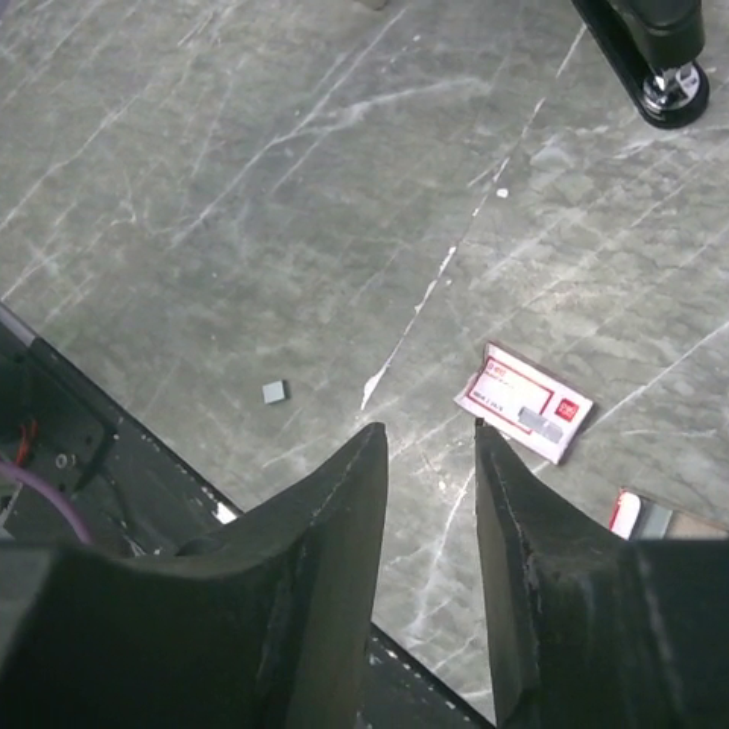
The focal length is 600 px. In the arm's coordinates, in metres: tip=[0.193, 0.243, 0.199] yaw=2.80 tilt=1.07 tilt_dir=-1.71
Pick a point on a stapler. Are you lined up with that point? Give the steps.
Stapler: pixel (649, 38)
Where the gripper would land, going straight down: (559, 446)
Offset right in the image ~ 0.056 m
Offset up in the image ~ 0.186 m
Image right, in the arm's axes = (cos(yaw), sin(yaw)) = (cos(2.80), sin(2.80)) = (-0.942, 0.335)
Image up, in the arm's axes = (-sin(yaw), cos(yaw)) = (-0.335, -0.942)
Move = offset right * image right + offset up * image up = 0.056 * (-0.942, 0.335) + 0.186 * (-0.335, -0.942) = (-0.115, -0.156) m
Target = tip + move = (0.193, 0.243) + (-0.115, -0.156) = (0.078, 0.087) m
Length of the move = sqrt((-0.115)**2 + (-0.156)**2) = 0.194 m
Lined up (within 0.02 m)? 0.194 >= 0.02, so no
